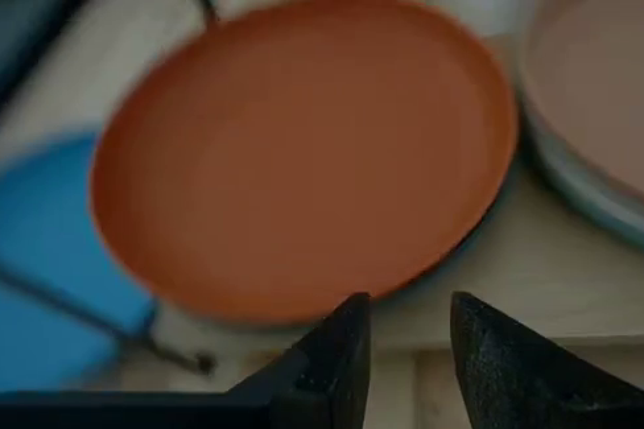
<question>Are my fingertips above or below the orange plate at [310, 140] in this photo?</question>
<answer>below</answer>
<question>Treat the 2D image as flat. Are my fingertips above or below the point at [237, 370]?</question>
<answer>above</answer>
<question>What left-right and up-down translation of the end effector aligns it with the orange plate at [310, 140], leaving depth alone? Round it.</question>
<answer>left by 0.05m, then up by 0.03m</answer>
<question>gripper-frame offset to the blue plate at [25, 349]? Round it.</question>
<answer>left by 0.22m, then down by 0.09m, then forward by 0.11m</answer>
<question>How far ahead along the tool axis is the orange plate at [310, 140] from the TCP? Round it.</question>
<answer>0.13m</answer>
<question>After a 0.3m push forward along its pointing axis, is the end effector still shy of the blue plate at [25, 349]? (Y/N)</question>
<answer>N</answer>
